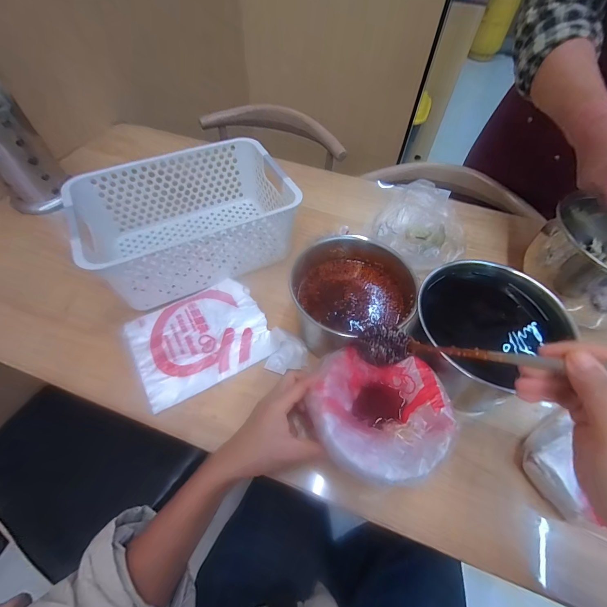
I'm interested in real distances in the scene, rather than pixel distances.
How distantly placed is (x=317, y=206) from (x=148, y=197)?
30.6 cm

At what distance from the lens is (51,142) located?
0.65m

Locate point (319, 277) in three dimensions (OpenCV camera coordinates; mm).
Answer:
(22, -37, 433)

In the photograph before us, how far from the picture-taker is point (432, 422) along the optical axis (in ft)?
1.05

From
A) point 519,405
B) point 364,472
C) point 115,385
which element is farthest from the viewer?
point 115,385

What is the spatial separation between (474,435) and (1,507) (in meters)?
0.93

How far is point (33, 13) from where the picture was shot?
0.59m

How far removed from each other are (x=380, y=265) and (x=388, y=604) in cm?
52.8

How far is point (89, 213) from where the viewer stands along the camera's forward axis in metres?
0.48

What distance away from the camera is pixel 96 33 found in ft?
2.22

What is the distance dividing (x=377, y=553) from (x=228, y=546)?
0.26 meters

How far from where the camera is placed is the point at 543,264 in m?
0.46

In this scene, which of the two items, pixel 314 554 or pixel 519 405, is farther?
pixel 314 554

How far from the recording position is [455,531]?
321mm

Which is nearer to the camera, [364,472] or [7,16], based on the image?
[364,472]

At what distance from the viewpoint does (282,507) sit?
1.751 feet

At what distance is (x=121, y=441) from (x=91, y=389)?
1.718ft

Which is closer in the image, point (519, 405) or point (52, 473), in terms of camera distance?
point (519, 405)

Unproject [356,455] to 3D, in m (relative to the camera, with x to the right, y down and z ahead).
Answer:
(0.050, 0.145, 0.291)

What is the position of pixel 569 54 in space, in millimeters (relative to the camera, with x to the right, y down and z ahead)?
(361, -339, 421)

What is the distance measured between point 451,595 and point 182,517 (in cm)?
45.8

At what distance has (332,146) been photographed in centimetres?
82.0

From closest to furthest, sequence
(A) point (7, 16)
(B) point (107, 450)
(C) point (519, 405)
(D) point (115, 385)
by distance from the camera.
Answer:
(C) point (519, 405) < (D) point (115, 385) < (A) point (7, 16) < (B) point (107, 450)
